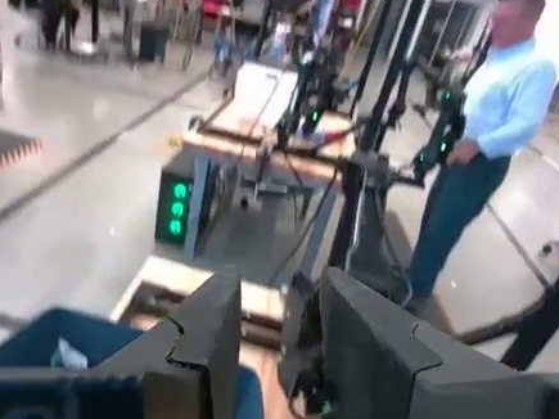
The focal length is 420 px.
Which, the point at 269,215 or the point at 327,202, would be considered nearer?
the point at 327,202

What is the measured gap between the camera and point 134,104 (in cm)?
488.3

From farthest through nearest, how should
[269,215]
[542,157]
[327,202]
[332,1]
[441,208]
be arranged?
[542,157] → [332,1] → [269,215] → [441,208] → [327,202]

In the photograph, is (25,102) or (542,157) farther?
(542,157)

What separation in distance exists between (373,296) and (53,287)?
7.552ft

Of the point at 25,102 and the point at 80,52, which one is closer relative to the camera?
the point at 25,102

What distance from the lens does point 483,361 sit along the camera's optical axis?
64 millimetres

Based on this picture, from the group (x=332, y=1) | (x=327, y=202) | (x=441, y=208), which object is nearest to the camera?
(x=327, y=202)

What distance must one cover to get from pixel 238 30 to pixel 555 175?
4.62 meters

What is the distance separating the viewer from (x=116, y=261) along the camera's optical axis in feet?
7.61

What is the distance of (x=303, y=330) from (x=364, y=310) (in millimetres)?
791

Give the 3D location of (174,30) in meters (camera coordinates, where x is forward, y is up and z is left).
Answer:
(6.074, 2.648, 1.565)

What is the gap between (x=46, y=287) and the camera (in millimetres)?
2018

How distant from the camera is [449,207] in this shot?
2201mm

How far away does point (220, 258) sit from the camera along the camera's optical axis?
231.3cm

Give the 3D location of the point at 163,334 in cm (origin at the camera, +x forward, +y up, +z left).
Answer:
(6.8, -2.1, 1.9)

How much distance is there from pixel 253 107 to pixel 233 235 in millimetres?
782

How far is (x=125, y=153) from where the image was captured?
3615 millimetres

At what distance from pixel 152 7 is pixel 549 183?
5.83 metres

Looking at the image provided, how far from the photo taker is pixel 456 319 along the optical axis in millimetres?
2626

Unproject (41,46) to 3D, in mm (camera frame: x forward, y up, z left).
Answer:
(5844, 2382, 3483)

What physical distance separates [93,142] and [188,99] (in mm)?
1982

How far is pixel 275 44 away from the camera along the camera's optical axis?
11.108 ft
